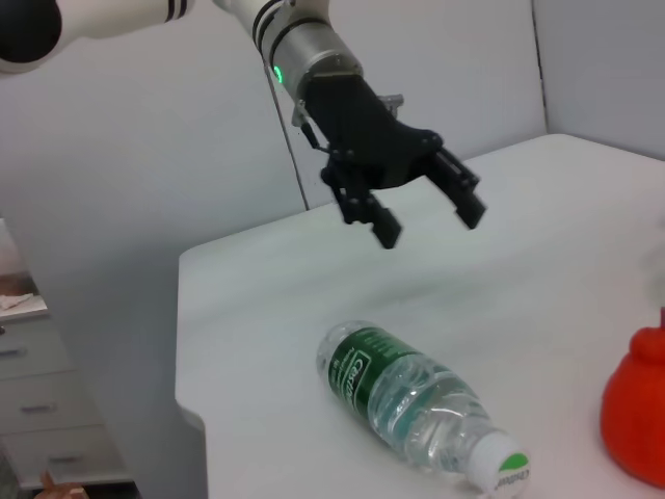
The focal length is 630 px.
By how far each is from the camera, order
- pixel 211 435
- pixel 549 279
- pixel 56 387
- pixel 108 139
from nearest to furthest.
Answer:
pixel 211 435 → pixel 549 279 → pixel 108 139 → pixel 56 387

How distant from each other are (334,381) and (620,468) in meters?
0.188

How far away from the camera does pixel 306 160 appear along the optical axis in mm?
925

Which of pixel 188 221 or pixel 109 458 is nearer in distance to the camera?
pixel 188 221

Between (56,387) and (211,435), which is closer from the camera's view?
(211,435)

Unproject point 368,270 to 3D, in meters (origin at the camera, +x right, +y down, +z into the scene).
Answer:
(0.032, 0.022, 0.697)

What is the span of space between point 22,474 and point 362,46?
1614 millimetres

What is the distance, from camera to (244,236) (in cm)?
91.0

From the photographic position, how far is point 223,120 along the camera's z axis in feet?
2.867

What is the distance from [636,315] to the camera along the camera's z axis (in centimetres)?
49.6

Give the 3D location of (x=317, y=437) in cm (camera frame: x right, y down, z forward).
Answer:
(-1.6, 13.4, 45.5)

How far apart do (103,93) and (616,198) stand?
0.643 metres

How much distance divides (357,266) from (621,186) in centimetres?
32.2

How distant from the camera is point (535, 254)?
0.635 m

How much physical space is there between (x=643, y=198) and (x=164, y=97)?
0.603 m

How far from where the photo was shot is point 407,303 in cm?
60.7

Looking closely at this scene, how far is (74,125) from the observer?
0.828 metres

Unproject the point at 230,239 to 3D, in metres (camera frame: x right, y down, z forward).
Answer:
(-0.158, -0.016, 0.911)

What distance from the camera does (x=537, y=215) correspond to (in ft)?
2.370

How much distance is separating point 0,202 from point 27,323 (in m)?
0.893

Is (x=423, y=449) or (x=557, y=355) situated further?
(x=557, y=355)

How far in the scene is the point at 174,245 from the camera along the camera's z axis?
0.919 metres

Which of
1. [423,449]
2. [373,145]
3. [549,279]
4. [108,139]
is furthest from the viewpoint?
[108,139]
